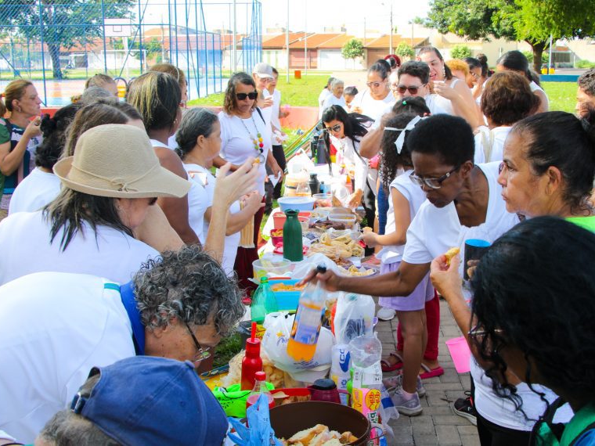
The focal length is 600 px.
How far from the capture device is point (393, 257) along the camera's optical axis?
13.0 feet

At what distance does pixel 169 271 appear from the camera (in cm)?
183

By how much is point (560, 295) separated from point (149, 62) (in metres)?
24.4

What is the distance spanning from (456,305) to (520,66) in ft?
14.9

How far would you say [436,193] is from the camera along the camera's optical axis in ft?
8.86

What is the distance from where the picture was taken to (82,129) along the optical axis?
9.13 ft

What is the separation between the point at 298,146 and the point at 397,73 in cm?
503

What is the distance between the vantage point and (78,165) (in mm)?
2227

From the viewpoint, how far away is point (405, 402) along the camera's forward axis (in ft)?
12.6

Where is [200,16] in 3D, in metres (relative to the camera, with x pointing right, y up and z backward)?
(-4.08, 8.66, -25.20)

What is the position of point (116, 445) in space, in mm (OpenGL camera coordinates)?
(-349, -429, -1163)

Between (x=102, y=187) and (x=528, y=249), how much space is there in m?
1.55

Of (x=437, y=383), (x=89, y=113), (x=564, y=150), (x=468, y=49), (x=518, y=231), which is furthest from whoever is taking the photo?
(x=468, y=49)

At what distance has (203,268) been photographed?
1864mm

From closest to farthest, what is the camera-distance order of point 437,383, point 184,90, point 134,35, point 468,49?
point 437,383
point 184,90
point 134,35
point 468,49

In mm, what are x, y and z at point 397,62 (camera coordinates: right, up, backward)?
(1586, 2542, -9429)

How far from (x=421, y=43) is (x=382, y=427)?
7915 centimetres

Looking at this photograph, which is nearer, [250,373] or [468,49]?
[250,373]

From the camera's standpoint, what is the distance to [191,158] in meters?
4.14

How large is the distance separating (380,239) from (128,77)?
20.5 metres

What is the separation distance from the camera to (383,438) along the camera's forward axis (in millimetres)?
2702

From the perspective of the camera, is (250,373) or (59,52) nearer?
(250,373)

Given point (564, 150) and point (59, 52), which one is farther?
point (59, 52)
